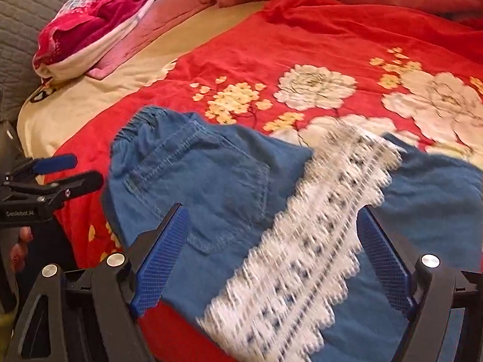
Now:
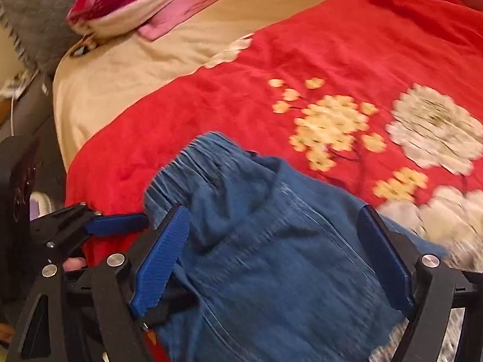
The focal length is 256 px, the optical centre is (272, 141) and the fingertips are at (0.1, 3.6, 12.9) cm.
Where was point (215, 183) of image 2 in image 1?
[153, 124]
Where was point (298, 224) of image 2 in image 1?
[205, 140]
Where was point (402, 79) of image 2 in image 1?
[285, 64]
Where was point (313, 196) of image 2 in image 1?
[215, 128]
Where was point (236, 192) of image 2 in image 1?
[165, 127]
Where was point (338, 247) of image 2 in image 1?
[235, 151]
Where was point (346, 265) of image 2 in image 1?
[242, 162]
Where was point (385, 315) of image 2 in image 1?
[276, 185]
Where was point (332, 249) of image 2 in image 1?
[231, 153]
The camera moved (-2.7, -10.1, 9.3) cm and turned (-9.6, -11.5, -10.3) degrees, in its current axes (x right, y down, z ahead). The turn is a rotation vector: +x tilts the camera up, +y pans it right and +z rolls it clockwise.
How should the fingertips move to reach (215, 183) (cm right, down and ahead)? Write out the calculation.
In image 1: (153, 124)
Lens distortion: large, but it mostly cancels out here
With the camera's turn undone = (153, 124) rotated by (9.6, 11.5, 10.3) degrees = (217, 67)
Parallax in y = 67 − 183 = -116 px
Pixels from centre = 67 − 141 = -74 px
Depth = (focal length × move down − pixels from centre × move ahead) / parallax = (256 × (-10.1) − (-74) × 9.3) / (-116) = (-2585.6 − (-688.2)) / (-116) = -1897.4 / (-116) = 16.4 cm
Right of the camera ≈ -3.8 cm
Down from the camera ≈ 2.8 cm
From the fingertips = (right, down, depth) − fingertips = (-3.8, 2.8, 16.4) − (0.1, 3.6, 12.9) = (-3.9, -0.8, 3.5) cm
Would closing now pinch that exact spot? no
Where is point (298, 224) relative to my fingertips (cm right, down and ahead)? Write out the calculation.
In image 1: (205, 140)
Lens distortion: small
With the camera's turn undone = (205, 140) rotated by (9.6, 11.5, 10.3) degrees = (262, 90)
Parallax in y = 90 − 224 = -134 px
Pixels from centre = 90 − 141 = -51 px
Depth = (focal length × move down − pixels from centre × move ahead) / parallax = (256 × (-10.1) − (-51) × 9.3) / (-134) = (-2585.6 − (-474.3)) / (-134) = -2111.3 / (-134) = 15.8 cm
Right of the camera ≈ 1.7 cm
Down from the camera ≈ 5.4 cm
From the fingertips = (right, down, depth) − fingertips = (1.7, 5.4, 15.8) − (0.1, 3.6, 12.9) = (1.6, 1.8, 2.9) cm
Would closing now pinch that exact spot? no
